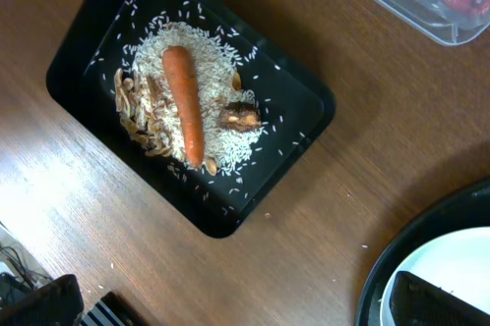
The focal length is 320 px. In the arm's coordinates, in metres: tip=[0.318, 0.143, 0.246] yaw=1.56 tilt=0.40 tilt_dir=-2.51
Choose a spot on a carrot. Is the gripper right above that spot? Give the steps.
Carrot: pixel (177, 62)
Spot straight below the gripper: (297, 177)
Offset right in the image: about -0.120 m
Offset up in the image: about 0.115 m
Image right, in the arm's axes = (cos(yaw), sin(yaw)) = (cos(1.56), sin(1.56)) = (0.011, 1.000)
Image up, in the arm's axes = (-sin(yaw), cos(yaw)) = (-1.000, 0.011)
Move = offset right * image right + offset up * image up = -0.120 * (0.011, 1.000) + 0.115 * (-1.000, 0.011) = (-0.116, -0.119) m
New position = tip + move = (0.318, 0.143) + (-0.116, -0.119) = (0.202, 0.024) m
Length of the move = sqrt((-0.116)^2 + (-0.119)^2) = 0.166 m
Lined up (within 0.02 m)? 0.166 >= 0.02, so no
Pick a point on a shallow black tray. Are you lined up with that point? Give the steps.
Shallow black tray: pixel (91, 54)
Spot straight below the gripper: (297, 177)
Offset right in the image: about -0.241 m
Offset up in the image: about 0.134 m
Image right, in the arm's axes = (cos(yaw), sin(yaw)) = (cos(1.56), sin(1.56)) = (0.011, 1.000)
Image up, in the arm's axes = (-sin(yaw), cos(yaw)) = (-1.000, 0.011)
Move = offset right * image right + offset up * image up = -0.241 * (0.011, 1.000) + 0.134 * (-1.000, 0.011) = (-0.137, -0.240) m
New position = tip + move = (0.318, 0.143) + (-0.137, -0.240) = (0.181, -0.097) m
Length of the move = sqrt((-0.137)^2 + (-0.240)^2) = 0.276 m
Lined up (within 0.02 m)? 0.276 >= 0.02, so no
